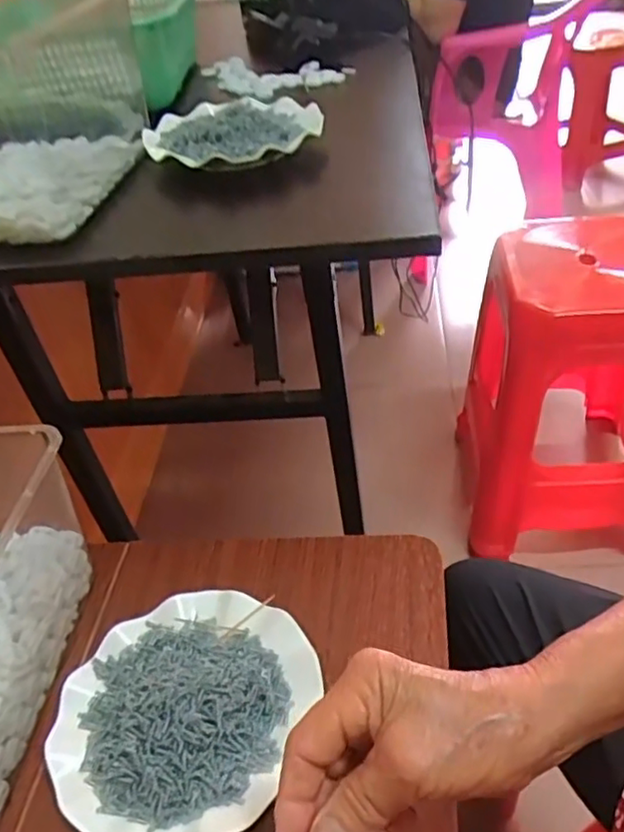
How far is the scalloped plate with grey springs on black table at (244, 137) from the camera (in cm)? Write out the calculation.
Edges: (142, 139), (323, 125)
True size: about 18.9 cm
Size in pixels = sqrt((323 - 142)^2 + (139 - 125)^2) = 182 px
Focal length: about 650 px
Distance from the camera = focal length * true size / size in pixels = 650 * 18.9 / 182 = 67.5 cm
